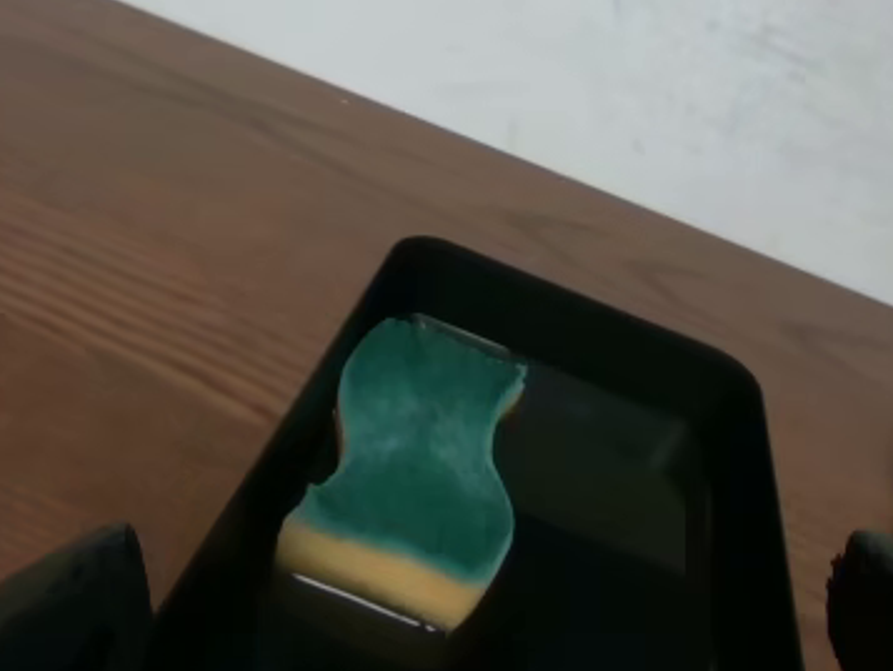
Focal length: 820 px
Input: Is the small rectangular black tray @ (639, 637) inside 10cm of the manipulator's finger tips? Answer in JSON.
Output: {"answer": false}
Input: Tell me the along-axis distance from the gripper's tips to the sponge. Use centimetres. Roughly is fine. Answer in JSON.
Output: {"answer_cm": 13}
Input: Which way must you shift to be aligned with the sponge: left or right? Answer in JSON.
Output: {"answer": "left"}
